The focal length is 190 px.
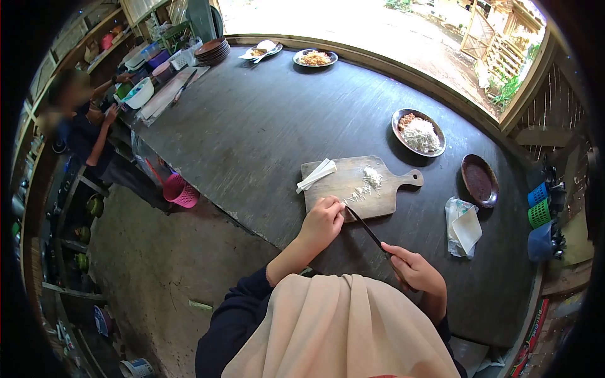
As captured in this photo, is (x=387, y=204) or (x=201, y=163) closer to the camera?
(x=387, y=204)

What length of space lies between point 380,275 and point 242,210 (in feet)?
1.183

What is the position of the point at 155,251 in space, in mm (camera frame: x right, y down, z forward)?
(-1383, 507, 1334)

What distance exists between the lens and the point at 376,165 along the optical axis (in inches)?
18.33

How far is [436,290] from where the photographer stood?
271mm

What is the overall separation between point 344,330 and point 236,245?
1.343 meters

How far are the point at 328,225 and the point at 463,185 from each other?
465mm

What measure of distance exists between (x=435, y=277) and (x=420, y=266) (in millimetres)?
43

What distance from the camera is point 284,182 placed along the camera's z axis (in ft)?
1.565

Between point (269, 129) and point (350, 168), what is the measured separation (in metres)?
0.267

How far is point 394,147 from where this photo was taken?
49.8cm

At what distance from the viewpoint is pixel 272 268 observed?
1.205 feet

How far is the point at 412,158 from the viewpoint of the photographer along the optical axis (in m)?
0.479

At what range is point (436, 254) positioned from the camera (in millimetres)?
384

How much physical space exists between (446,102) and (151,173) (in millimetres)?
1872

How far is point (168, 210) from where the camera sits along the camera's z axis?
1472 millimetres

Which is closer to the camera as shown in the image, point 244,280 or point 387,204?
point 244,280

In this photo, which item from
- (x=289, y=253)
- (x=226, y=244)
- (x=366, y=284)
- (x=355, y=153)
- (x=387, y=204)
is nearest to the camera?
(x=366, y=284)

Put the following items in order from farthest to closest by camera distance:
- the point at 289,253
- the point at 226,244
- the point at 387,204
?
1. the point at 226,244
2. the point at 387,204
3. the point at 289,253

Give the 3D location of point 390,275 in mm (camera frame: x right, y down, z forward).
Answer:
(192, 179, 382)

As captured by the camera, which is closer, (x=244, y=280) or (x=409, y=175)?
(x=244, y=280)

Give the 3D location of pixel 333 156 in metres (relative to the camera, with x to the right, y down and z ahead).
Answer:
(0.073, -0.106, 0.500)

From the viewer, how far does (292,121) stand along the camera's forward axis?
0.553m
